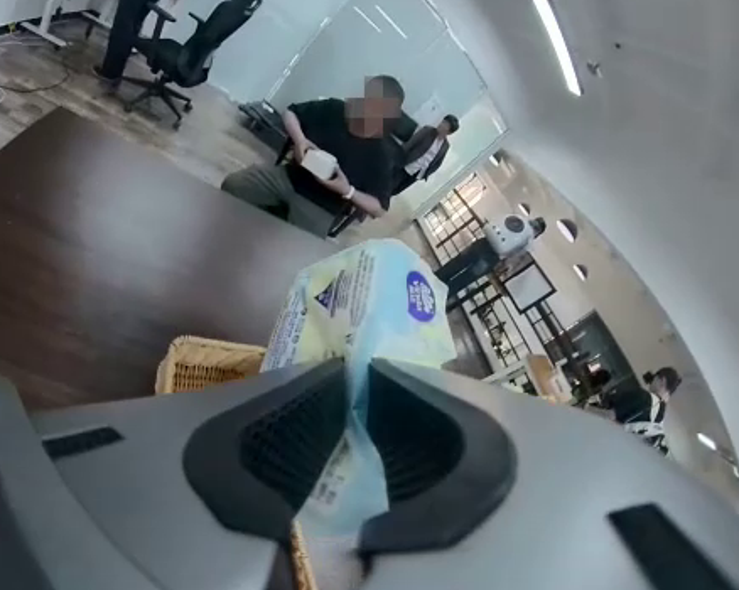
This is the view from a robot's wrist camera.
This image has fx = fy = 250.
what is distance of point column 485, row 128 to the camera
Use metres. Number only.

3.27

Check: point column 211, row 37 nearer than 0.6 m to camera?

No.

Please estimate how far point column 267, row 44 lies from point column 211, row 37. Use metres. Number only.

1.26

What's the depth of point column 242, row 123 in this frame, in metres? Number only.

2.21

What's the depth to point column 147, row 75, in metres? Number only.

1.29

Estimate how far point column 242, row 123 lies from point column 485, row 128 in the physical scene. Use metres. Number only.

3.53

